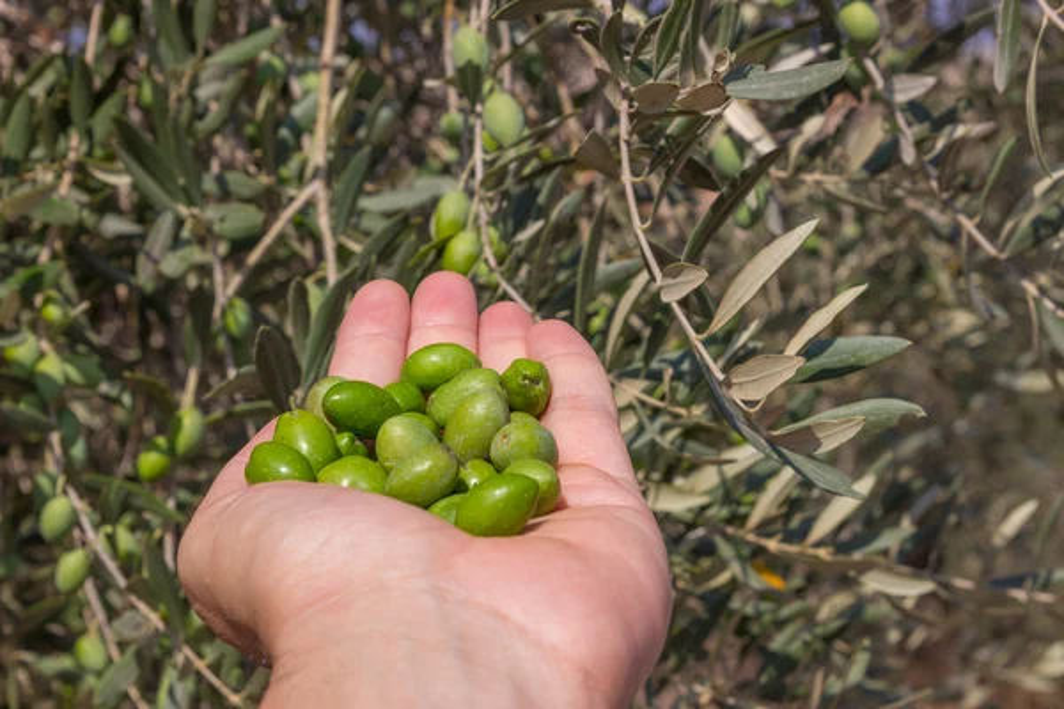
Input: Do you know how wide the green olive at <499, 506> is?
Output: My estimate is 0.015 meters.
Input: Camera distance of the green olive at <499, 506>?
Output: Somewhere near 0.406 meters.
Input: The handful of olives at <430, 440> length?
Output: I'd put the handful of olives at <430, 440> at 0.085 meters.
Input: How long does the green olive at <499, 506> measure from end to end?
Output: Looks like 0.023 meters.
